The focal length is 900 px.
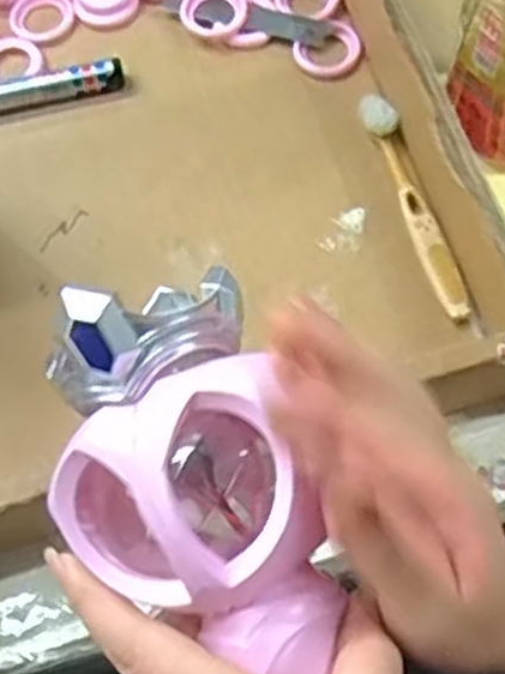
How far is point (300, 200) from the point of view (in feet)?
1.63

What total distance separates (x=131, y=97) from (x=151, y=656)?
359 mm

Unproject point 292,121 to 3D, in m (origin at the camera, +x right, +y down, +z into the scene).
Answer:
(0.022, -0.115, 0.521)

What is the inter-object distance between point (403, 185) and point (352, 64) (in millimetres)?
86

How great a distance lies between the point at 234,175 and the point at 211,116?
0.136ft

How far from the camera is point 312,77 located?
53.4cm

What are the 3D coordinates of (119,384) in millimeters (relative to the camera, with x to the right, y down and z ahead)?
(-40, 15, 274)

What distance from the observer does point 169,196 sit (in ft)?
1.66

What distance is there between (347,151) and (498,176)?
0.08 m

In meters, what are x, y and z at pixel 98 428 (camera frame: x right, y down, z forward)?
(-0.047, 0.029, 0.275)

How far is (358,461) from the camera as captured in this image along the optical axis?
0.819 feet

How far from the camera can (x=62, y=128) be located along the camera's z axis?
529 mm

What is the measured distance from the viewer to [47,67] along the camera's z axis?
543 millimetres

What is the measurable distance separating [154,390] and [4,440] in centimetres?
19.7

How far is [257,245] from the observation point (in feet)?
1.60

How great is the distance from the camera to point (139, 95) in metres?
0.54

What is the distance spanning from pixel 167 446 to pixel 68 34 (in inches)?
14.61

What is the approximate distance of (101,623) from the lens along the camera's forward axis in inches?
10.71
